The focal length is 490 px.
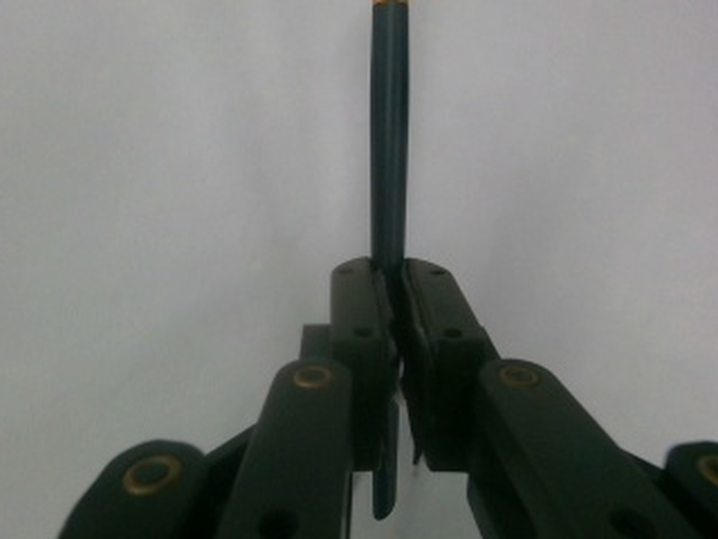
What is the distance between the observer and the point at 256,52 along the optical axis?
136 millimetres

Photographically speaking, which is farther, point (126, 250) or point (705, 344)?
point (705, 344)

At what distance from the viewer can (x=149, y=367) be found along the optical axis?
0.116 meters

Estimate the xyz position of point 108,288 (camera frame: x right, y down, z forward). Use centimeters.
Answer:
(-6.2, 0.5, 11.7)

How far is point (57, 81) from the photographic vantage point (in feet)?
0.410

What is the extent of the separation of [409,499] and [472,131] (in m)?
0.101

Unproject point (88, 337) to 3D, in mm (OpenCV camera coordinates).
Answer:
(-65, 16, 114)

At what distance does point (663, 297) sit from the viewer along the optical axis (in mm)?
145

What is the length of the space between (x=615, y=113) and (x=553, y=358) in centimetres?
8.0

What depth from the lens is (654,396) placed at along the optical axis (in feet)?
0.453

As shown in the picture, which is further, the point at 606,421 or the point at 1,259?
the point at 606,421

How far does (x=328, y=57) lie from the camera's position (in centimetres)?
14.0

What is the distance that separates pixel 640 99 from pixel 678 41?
0.028 meters

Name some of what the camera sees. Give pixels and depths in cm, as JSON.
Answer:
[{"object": "handle", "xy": [387, 147], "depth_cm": 9.2}]

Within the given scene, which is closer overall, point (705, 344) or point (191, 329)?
point (191, 329)

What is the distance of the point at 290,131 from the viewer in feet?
0.439

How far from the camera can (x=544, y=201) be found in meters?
0.143

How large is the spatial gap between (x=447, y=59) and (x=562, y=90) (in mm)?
37
